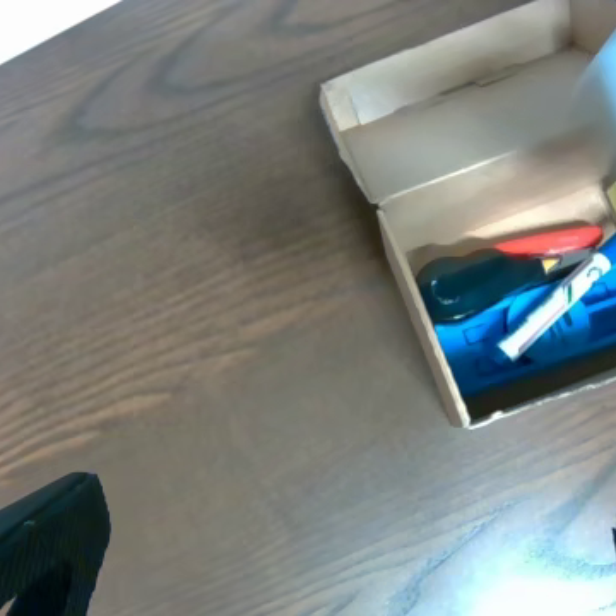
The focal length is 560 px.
The blue case at pixel (x=613, y=317): left or right of the hand? Answer in a sentence.
Answer:
It's right for the blue case at pixel (x=613, y=317).
Moving forward 40cm along where it's aimed, does the hand stay short of the blue case at pixel (x=613, y=317)?
Answer:
No
Tell me the sideways offset of the blue marker at pixel (x=570, y=290) relative to the end effector. Roughly is fine. Answer in a sentence.
Answer:
That's 14cm right.
In gripper-forward terms, how far away is the blue marker at pixel (x=570, y=290) from the tips? Roughly is fine. Tell me briefly.
Answer:
25cm along the approach axis.
